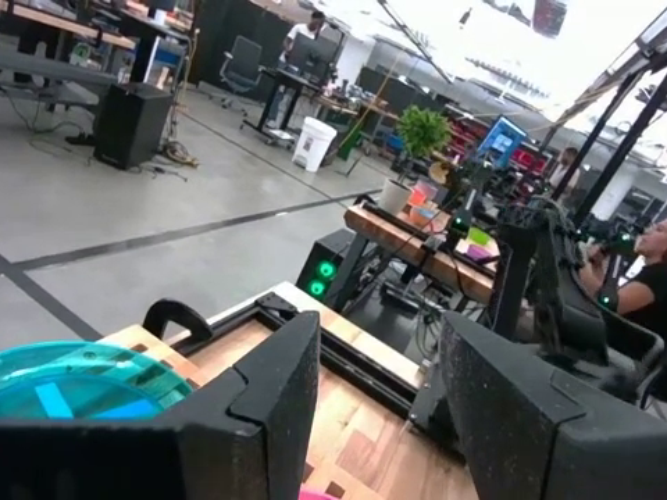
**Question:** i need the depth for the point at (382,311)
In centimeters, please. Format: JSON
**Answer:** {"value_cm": 277.7}

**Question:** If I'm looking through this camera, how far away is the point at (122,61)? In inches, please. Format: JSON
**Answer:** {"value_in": 147.1}

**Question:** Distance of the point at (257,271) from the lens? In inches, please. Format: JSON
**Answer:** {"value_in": 111.7}

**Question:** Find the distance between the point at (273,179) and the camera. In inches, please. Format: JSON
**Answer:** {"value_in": 190.7}

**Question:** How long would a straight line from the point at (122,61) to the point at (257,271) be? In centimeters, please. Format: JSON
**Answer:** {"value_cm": 229.2}

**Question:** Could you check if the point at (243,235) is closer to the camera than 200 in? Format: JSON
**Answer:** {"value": true}

